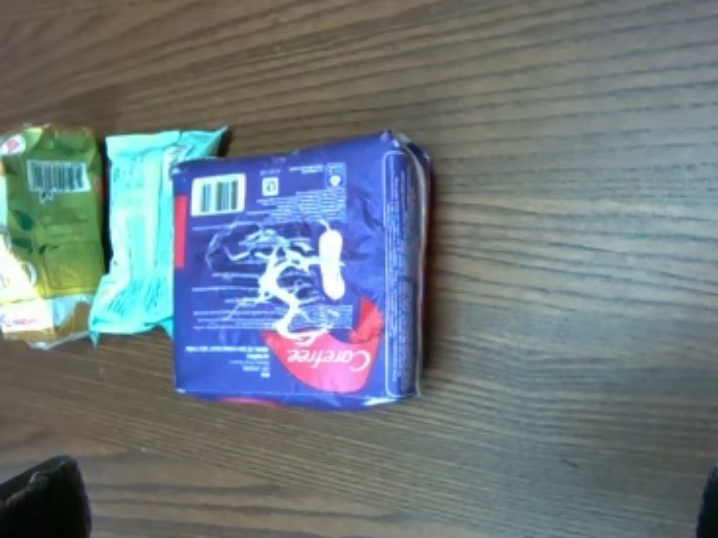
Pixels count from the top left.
**Question:** Locate the teal packet relative to the gripper fingertips. Express the answer as x, y, z in m on the camera axes x forward, y left, z up.
**Answer:** (0.267, 0.147, 0.009)

**Question:** The barcode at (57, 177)'s position minus the fingertip position, in camera axes x forward, y left, z up, units of m: what is it?
**Answer:** (0.253, 0.183, 0.081)

